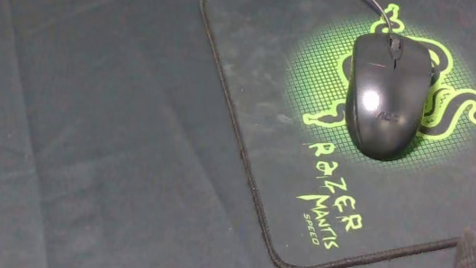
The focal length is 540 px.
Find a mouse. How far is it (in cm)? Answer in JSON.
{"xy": [390, 77], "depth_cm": 39.3}
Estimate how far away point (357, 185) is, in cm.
38.6
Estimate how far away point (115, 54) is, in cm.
45.9
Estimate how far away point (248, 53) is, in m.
0.454
